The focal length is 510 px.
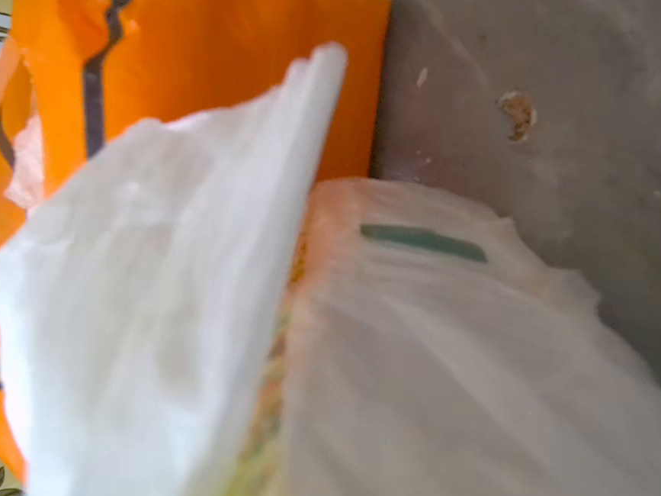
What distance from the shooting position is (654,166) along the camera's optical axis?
0.291ft

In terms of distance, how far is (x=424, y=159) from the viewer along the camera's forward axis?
0.425 ft

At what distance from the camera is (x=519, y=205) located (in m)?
0.11

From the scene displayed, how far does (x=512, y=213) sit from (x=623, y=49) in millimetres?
37

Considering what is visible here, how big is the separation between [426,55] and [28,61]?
90mm

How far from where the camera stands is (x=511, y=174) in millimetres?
111

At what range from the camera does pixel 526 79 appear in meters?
0.11

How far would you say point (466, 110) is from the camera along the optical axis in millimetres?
118

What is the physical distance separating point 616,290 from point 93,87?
0.352 feet

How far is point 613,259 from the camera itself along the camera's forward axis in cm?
9.6

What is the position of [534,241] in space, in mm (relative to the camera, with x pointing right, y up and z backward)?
(45, 1, -108)

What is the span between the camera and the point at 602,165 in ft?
0.32

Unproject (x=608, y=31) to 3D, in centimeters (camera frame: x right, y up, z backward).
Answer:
(5.2, 3.8, -9.3)

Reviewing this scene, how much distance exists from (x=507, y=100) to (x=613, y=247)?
0.04 meters

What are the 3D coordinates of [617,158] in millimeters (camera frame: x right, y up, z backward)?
(55, 16, -94)

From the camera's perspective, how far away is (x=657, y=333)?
0.300 feet
